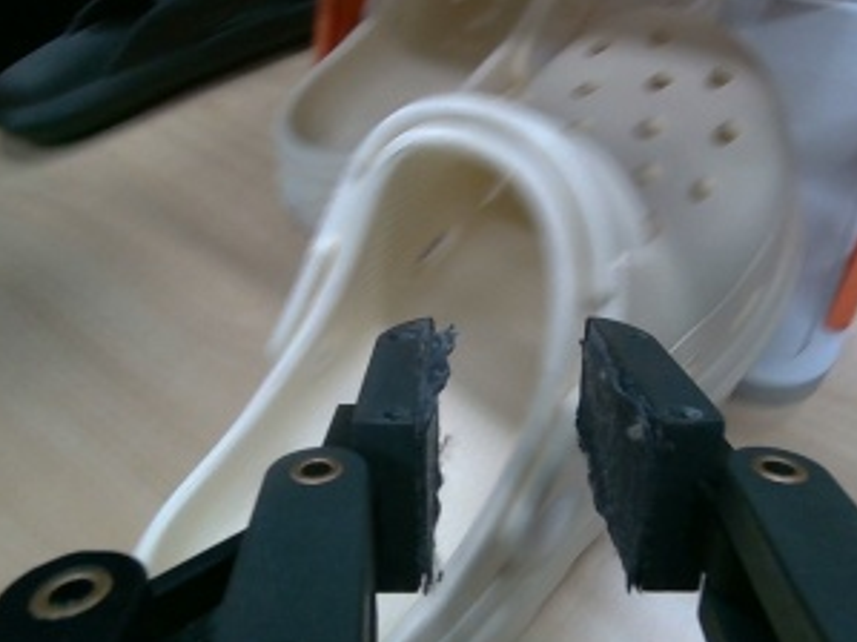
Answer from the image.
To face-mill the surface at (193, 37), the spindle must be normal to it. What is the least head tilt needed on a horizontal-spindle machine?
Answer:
6°
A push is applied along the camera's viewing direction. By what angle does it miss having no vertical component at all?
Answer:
51°
